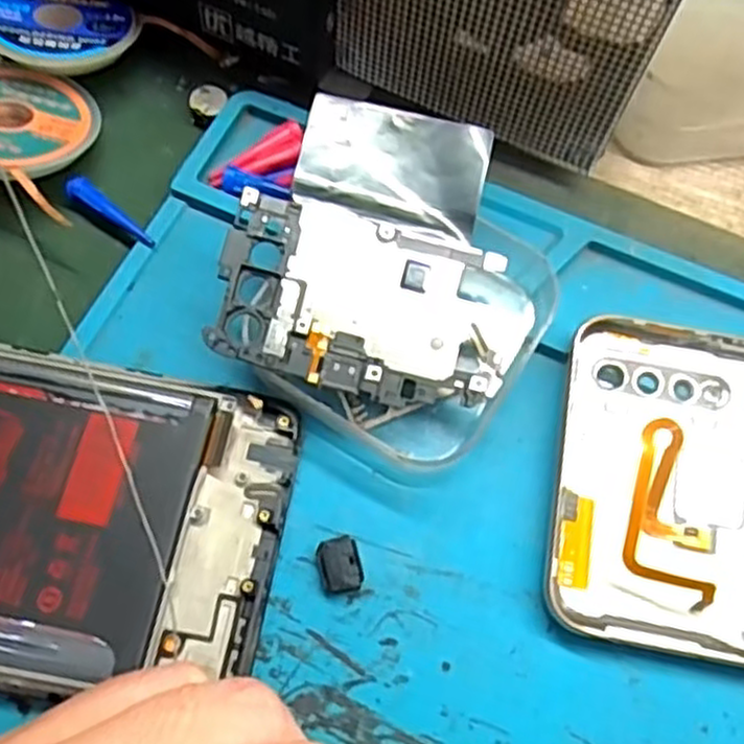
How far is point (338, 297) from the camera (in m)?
0.18
